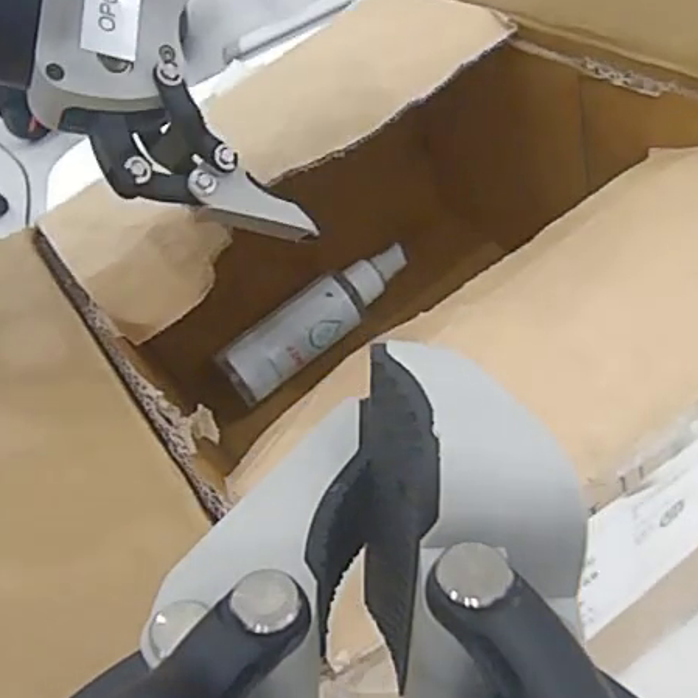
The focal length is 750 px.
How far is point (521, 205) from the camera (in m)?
0.40
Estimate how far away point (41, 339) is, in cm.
27.6
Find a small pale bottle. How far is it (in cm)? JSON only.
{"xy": [303, 331], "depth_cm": 39.9}
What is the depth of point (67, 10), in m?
0.23
